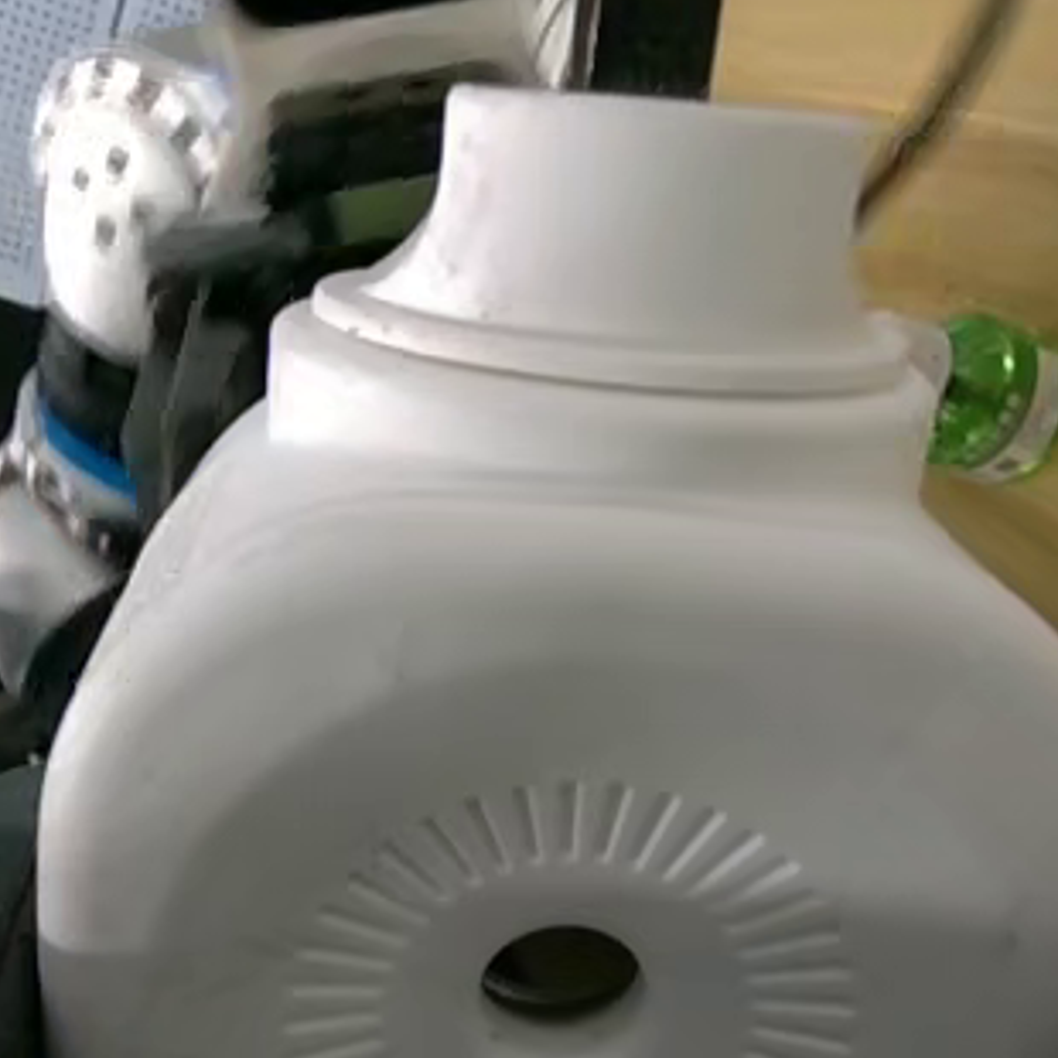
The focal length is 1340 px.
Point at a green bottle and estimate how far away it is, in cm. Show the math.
Pixel: (1005, 407)
Endpoints: (996, 478), (1014, 326)
Span in pixels = √((1014 − 996)² + (478 − 326)²) = 153 px
Actual span ≈ 4.4 cm
Distance from the camera = focal length × actual span ÷ span in pixels = 1340 × 4.4 ÷ 153 = 38.5 cm
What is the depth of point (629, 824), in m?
0.07
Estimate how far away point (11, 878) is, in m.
0.08
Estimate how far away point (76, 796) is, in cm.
6.5
